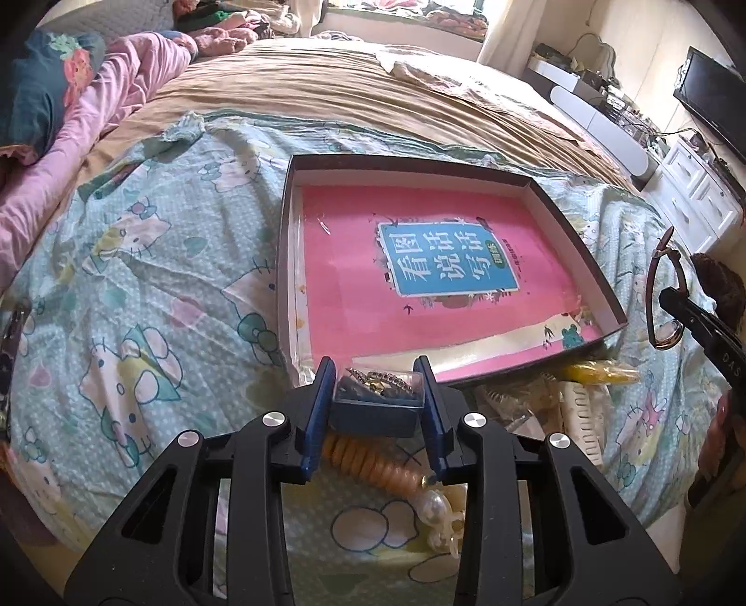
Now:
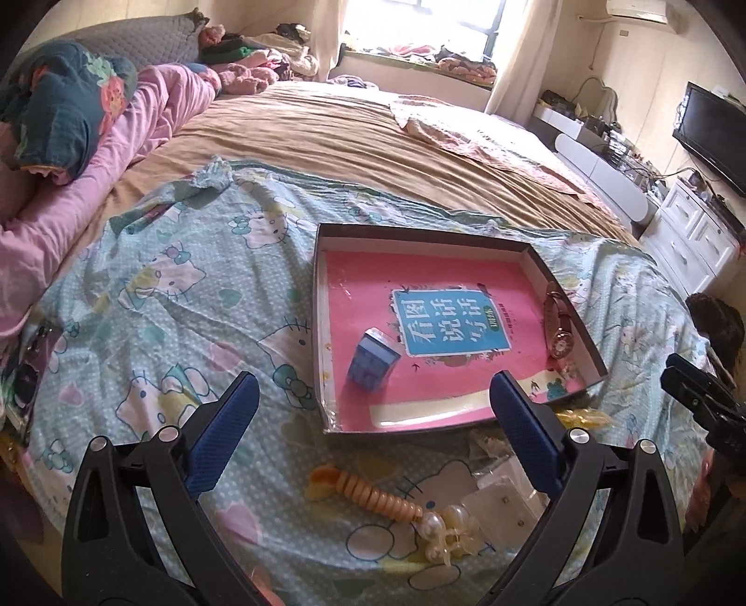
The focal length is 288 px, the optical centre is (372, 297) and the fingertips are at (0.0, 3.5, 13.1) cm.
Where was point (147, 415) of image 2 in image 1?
[105, 387]
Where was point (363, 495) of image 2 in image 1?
[355, 464]
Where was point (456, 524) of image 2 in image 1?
[463, 506]
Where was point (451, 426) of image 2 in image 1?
[454, 381]
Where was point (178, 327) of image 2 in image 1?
[141, 285]
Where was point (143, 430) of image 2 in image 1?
[103, 405]
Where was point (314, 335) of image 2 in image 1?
[284, 277]
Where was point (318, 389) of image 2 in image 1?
[287, 341]
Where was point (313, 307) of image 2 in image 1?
[283, 245]
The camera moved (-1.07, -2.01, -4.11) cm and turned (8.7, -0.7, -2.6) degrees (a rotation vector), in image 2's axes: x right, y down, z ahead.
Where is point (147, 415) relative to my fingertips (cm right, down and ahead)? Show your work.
Match in image 1: (105, 387)
Lens distortion: too large to triangulate
Estimated depth ≈ 16.2 cm
Right of the camera ≈ -17.9 cm
Down from the camera ≈ 9.4 cm
Offset = (right, down, depth) - fingertips = (-17.9, 9.4, 16.2) - (0.0, 3.5, 13.1) = (-17.9, 5.9, 3.1) cm
Between the fingers? no
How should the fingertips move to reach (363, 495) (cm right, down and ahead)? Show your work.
Match in image 1: (355, 464)
Lens distortion: too large to triangulate
Estimated depth ≈ 15.6 cm
Right of the camera ≈ -0.5 cm
Down from the camera ≈ 13.0 cm
Offset = (right, down, depth) - fingertips = (-0.5, 13.0, 15.6) - (0.0, 3.5, 13.1) = (-0.5, 9.5, 2.5) cm
Between the fingers? no
